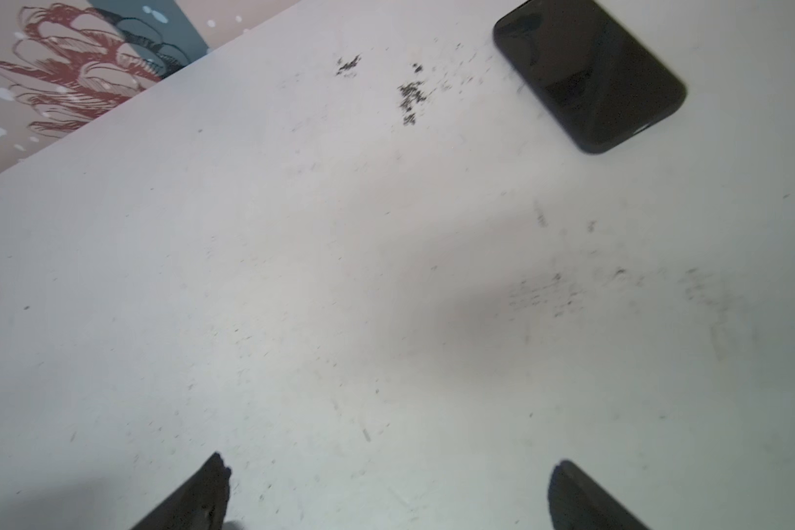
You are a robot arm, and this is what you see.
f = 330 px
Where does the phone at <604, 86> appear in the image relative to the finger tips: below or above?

above

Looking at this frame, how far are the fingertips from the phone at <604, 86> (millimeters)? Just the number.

290

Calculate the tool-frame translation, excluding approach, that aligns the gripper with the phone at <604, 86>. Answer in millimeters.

right by 162 / up by 103

